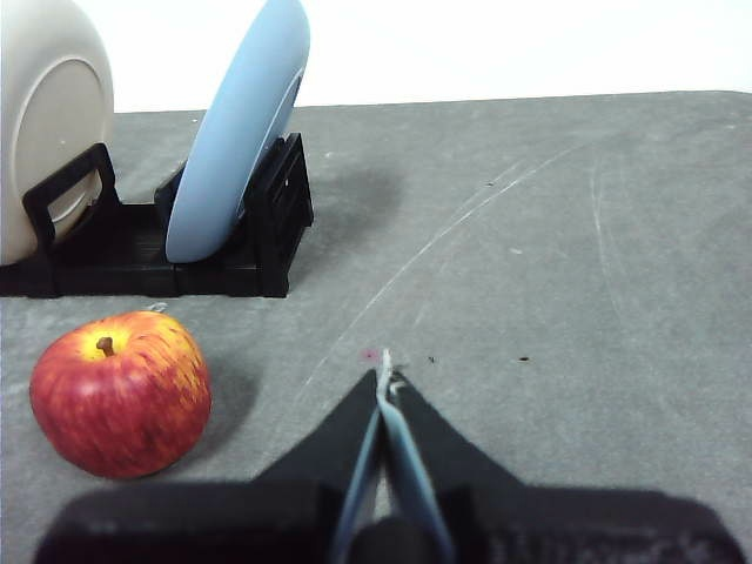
Reading the camera's view from left to right, is the gripper reached before the apple?
Answer: No
Would you disagree or agree with calling it a mistake to say the apple is left of the gripper from the camera's view?
Answer: Disagree
